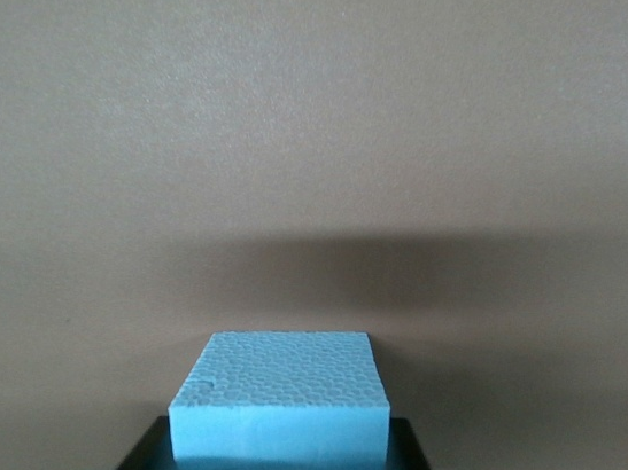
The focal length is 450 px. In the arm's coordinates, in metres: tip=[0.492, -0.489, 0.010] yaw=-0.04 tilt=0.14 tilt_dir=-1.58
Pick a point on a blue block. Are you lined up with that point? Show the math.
Blue block: pixel (280, 413)
Spot straight below the gripper: (283, 434)
Gap right in the image ≈ 0.003 m
Gap up in the image ≈ 0.031 m
Image right, in the arm's axes = (cos(yaw), sin(yaw)) = (cos(-0.04), sin(-0.04)) = (0.999, -0.040)
Image up, in the arm's axes = (-sin(yaw), cos(yaw)) = (0.040, 0.999)
Move = gap right * image right + gap up * image up = 0.003 * (0.999, -0.040) + 0.031 * (0.040, 0.999) = (0.004, 0.031) m
Target = tip + move = (0.492, -0.489) + (0.004, 0.031) = (0.496, -0.458) m
Distance to move = sqrt(0.004^2 + 0.031^2) = 0.031 m
Lined up (within 0.02 m)? 0.031 >= 0.02, so no
